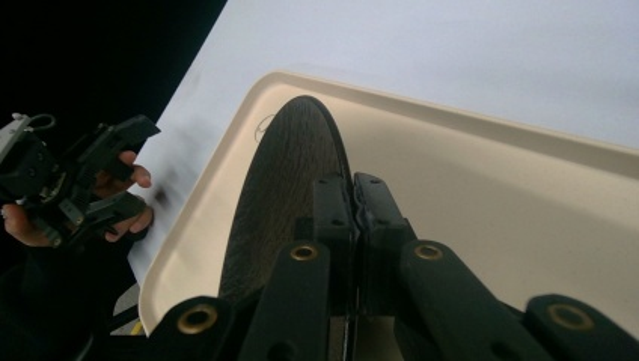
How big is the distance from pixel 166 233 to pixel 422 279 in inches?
13.70

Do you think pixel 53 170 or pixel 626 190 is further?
pixel 53 170

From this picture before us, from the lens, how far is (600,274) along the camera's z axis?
0.13 meters

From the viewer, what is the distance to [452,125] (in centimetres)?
18.8

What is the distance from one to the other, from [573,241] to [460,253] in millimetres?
47

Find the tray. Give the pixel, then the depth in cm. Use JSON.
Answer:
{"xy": [483, 188], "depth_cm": 17.0}

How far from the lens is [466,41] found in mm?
208

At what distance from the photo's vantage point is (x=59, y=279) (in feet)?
1.12

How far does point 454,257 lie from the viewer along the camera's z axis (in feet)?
0.22

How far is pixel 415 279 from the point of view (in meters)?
0.06

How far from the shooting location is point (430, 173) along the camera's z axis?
0.624 ft

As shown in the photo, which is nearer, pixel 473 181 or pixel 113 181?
pixel 473 181

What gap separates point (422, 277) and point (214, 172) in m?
0.29

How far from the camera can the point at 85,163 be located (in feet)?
1.04

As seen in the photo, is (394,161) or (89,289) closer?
(394,161)

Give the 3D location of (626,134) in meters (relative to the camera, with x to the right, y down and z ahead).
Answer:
(0.136, -0.020, 0.144)

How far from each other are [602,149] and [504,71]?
0.237ft

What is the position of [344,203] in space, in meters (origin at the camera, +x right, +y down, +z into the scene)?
(0.007, 0.006, 0.090)
